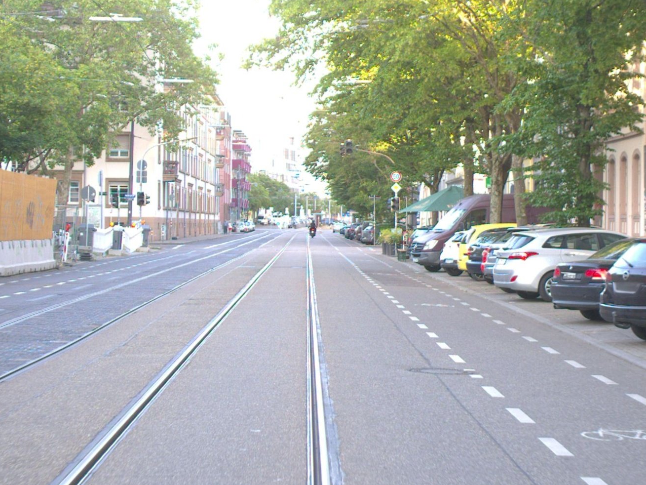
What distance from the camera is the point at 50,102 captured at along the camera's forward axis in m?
62.3

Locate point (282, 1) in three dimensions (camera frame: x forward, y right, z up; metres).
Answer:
(46.99, -1.13, 6.64)

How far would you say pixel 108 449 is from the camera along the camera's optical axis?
37.9ft

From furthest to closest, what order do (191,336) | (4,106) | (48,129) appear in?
(48,129)
(4,106)
(191,336)

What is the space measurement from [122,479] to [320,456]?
1.68 metres

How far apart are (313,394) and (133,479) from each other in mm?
5209

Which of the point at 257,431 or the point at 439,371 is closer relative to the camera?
the point at 257,431

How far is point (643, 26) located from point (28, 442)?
19.5 metres

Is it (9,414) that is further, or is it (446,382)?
(446,382)

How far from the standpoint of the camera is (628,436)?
43.3 feet

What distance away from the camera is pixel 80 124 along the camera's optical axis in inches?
2976

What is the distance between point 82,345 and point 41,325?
403 centimetres

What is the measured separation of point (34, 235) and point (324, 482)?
41913mm

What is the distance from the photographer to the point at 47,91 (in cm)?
6353

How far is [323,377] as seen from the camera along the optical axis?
16958 mm

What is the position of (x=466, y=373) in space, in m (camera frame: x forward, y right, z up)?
(18.48, 1.57, -1.42)

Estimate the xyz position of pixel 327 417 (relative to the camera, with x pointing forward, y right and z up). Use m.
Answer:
(13.75, 0.04, -1.41)

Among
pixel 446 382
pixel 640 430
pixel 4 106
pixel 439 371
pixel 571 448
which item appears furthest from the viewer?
pixel 4 106

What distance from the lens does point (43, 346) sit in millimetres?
21362

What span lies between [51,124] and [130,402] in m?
53.8

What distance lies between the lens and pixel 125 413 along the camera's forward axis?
13.6 m

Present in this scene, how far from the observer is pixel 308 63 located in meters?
47.6
